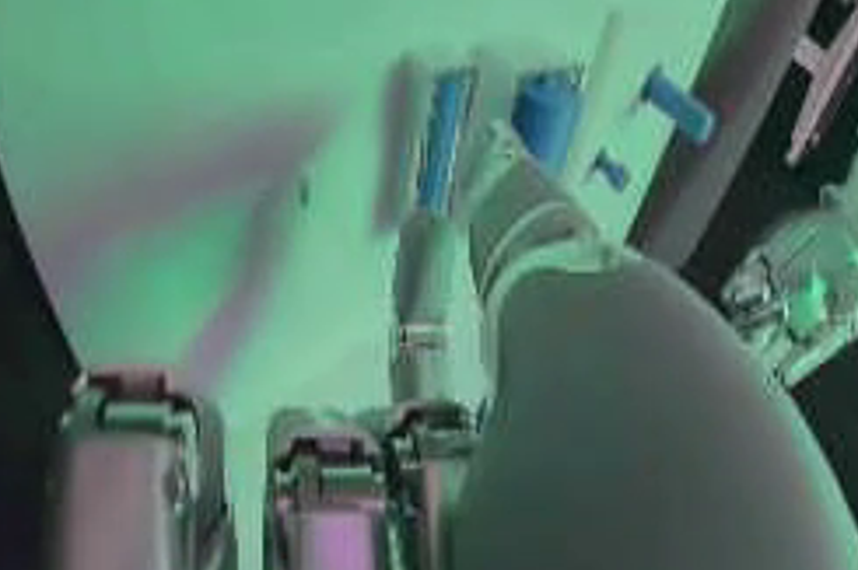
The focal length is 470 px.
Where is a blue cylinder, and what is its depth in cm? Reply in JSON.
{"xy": [548, 103], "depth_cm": 16.0}
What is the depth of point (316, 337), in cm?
17.9
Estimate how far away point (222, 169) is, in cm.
11.2
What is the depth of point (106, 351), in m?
0.110
